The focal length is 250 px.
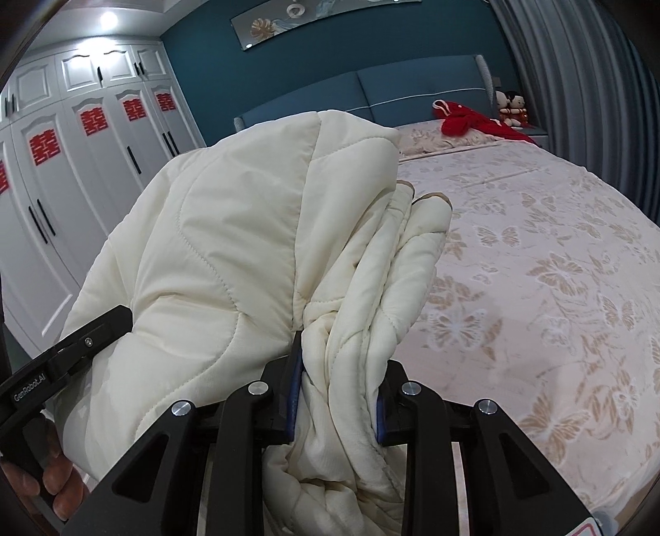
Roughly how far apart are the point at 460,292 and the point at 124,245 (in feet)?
1.718

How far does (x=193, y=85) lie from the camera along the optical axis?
1518 mm

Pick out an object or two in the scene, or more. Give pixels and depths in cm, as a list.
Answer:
- red garment (466, 119): 114.9 cm
- bed (536, 289): 38.8 cm

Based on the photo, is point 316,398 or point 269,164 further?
point 269,164

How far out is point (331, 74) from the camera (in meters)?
1.437

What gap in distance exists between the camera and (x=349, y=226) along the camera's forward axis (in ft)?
0.389

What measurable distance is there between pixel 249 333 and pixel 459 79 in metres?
2.065

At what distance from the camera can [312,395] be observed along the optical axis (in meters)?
0.091

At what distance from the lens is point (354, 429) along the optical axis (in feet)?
0.262

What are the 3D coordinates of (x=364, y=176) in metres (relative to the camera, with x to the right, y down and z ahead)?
(0.016, -0.049, 0.117)

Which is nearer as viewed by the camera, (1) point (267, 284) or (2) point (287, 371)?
(2) point (287, 371)

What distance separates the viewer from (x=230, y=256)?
11.5cm

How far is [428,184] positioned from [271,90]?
4.895ft

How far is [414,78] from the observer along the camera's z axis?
4.344 feet

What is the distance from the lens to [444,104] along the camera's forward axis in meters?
1.296

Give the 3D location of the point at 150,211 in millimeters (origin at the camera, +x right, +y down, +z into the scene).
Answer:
(-125, -45, 140)

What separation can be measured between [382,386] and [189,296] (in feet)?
0.323

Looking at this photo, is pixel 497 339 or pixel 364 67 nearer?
pixel 497 339
